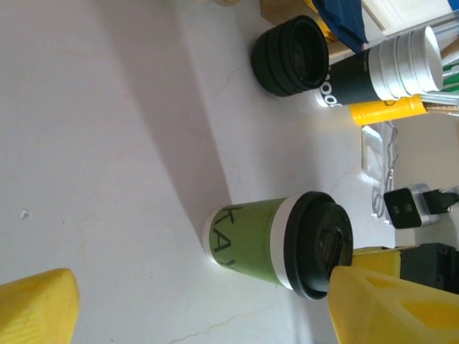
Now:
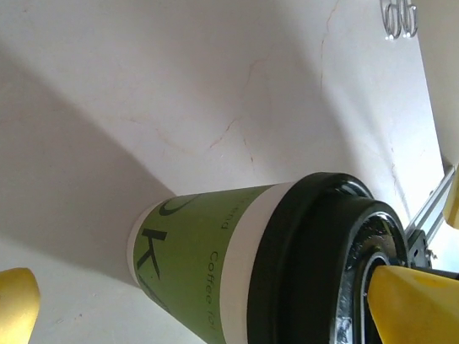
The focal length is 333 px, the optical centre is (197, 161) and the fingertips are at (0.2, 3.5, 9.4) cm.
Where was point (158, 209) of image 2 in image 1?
[222, 210]
